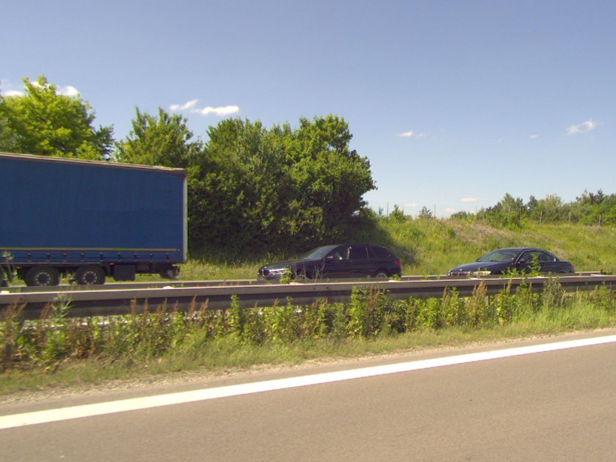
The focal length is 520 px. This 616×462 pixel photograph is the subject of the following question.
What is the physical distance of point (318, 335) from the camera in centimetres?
720

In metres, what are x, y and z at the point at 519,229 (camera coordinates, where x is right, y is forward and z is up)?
(18.95, 46.42, 0.10)

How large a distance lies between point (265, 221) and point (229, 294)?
2501 centimetres

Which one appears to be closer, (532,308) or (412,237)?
(532,308)

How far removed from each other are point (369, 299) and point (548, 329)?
3.08 metres

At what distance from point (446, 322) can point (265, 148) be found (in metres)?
27.0

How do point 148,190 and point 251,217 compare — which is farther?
point 251,217

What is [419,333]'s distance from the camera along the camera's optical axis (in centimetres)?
754

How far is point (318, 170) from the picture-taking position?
3426 cm

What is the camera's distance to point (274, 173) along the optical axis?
3973cm

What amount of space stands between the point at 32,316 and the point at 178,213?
11.9 meters

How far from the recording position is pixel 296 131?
41413mm

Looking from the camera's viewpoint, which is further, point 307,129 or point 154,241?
point 307,129

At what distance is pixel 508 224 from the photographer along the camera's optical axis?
47316 mm

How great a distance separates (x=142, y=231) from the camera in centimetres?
1748

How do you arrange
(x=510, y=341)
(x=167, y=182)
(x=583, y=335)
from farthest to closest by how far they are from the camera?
(x=167, y=182)
(x=583, y=335)
(x=510, y=341)

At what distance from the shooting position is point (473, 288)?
8.78 metres

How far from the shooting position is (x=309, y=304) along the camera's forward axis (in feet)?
25.8

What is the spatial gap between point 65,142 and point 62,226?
19562 mm

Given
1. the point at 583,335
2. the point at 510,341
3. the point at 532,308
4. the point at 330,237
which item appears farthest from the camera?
the point at 330,237

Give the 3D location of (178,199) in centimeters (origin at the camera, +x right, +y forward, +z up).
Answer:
(-442, 1816, 104)

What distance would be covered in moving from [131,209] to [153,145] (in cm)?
1210

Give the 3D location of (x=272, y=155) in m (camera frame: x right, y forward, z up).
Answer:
(-2.26, 33.44, 4.61)
